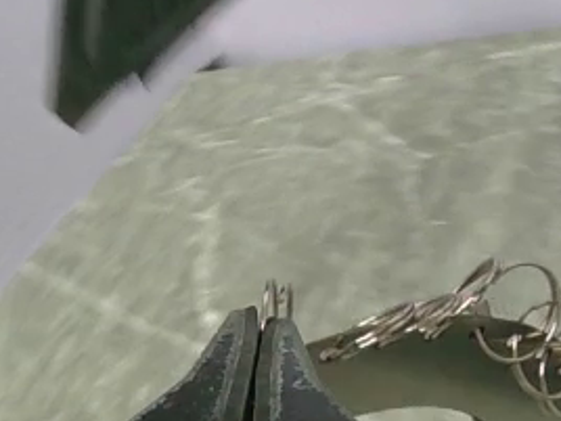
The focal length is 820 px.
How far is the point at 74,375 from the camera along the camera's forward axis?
0.643 m

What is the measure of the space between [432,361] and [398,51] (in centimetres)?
69.6

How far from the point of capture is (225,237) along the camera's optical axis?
27.71 inches

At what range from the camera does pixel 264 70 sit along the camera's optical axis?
92.2cm

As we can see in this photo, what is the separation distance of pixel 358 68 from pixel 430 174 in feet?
0.732

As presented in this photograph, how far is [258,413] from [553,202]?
50.6 cm

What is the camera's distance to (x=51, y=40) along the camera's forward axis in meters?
0.838

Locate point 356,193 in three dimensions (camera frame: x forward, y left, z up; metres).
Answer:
(0.673, -0.063, 0.013)

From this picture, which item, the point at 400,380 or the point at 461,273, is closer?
the point at 400,380

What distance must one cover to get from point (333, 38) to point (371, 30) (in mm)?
50

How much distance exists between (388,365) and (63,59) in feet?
0.589

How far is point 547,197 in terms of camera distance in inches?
22.52

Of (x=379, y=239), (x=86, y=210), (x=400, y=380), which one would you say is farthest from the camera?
(x=86, y=210)

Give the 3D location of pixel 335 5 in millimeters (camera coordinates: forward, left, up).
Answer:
(899, -61, 223)

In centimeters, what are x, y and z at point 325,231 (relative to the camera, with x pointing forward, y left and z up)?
(65.0, -3.6, -1.7)

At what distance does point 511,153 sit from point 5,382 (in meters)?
0.447

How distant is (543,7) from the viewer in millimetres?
789

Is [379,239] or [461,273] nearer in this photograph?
[461,273]

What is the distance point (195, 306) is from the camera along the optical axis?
64.5cm

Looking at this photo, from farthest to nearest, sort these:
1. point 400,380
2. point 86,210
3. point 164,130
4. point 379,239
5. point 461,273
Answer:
point 164,130 > point 86,210 > point 379,239 > point 461,273 > point 400,380

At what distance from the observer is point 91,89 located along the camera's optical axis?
0.943 feet

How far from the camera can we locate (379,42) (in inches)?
35.59
